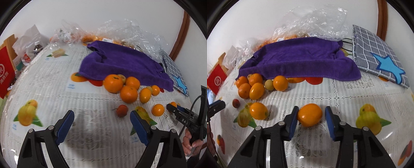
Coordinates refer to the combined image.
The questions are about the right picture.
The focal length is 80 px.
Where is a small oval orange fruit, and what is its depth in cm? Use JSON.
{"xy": [310, 115], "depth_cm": 9.8}
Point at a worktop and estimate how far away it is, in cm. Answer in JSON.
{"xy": [342, 93], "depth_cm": 14.4}
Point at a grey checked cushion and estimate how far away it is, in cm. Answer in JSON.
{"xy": [375, 51], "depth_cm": 21.1}
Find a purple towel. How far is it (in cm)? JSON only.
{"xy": [297, 58], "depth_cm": 23.1}
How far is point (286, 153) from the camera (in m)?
0.081
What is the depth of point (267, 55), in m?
0.281
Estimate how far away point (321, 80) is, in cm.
17.1
